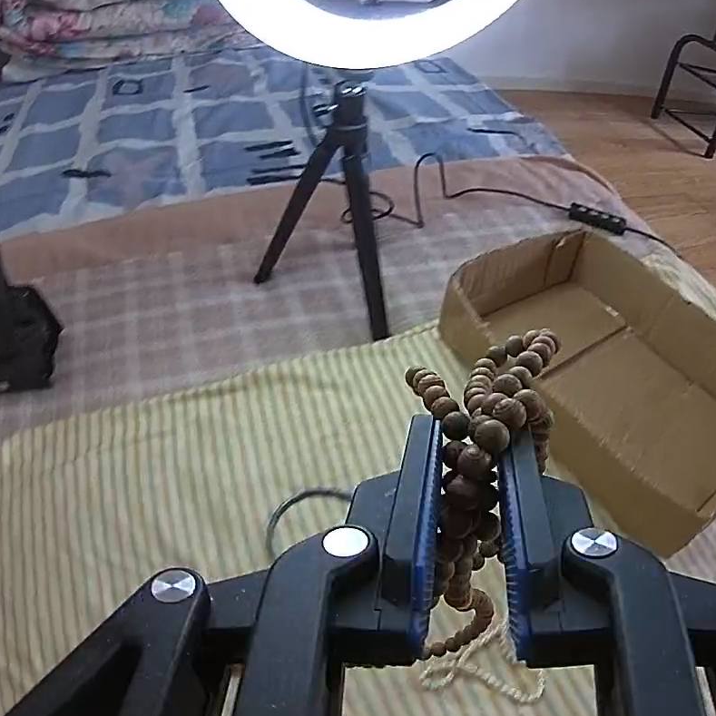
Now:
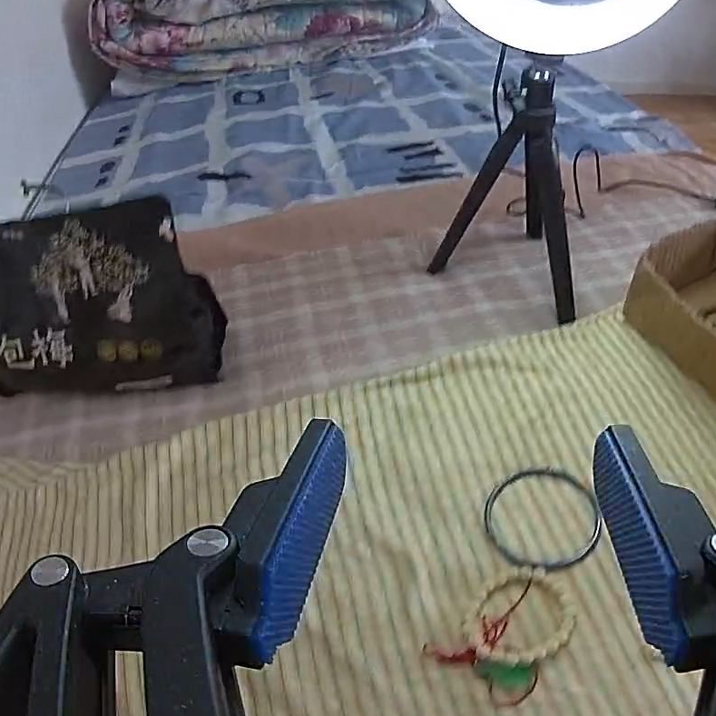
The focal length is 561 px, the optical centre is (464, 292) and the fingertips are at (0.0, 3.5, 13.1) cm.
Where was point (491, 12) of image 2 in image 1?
[288, 28]
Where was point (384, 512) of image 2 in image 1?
[176, 521]
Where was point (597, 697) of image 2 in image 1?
[362, 715]
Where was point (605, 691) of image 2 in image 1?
[371, 710]
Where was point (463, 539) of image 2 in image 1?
[245, 552]
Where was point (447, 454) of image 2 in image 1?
[239, 467]
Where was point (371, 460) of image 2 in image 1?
[170, 470]
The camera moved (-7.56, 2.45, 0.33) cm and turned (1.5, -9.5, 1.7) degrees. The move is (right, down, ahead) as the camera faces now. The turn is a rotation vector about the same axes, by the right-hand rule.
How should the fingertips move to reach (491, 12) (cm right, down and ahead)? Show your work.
In image 1: (288, 28)
Lens distortion: too large to triangulate
Depth ≈ 30.6 cm
Right of the camera ≈ 1.6 cm
Down from the camera ≈ -16.8 cm
From the fingertips = (right, down, depth) - fingertips = (1.6, -16.8, 30.6) - (0.0, 3.5, 13.1) = (1.6, -20.3, 17.5) cm
Between the fingers? no
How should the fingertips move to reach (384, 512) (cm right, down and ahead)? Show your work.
In image 1: (176, 521)
Lens distortion: too large to triangulate
Depth ≈ 31.0 cm
Right of the camera ≈ -4.8 cm
Down from the camera ≈ 13.0 cm
From the fingertips = (right, down, depth) - fingertips = (-4.8, 13.0, 31.0) - (0.0, 3.5, 13.1) = (-4.8, 9.5, 17.9) cm
Between the fingers? no
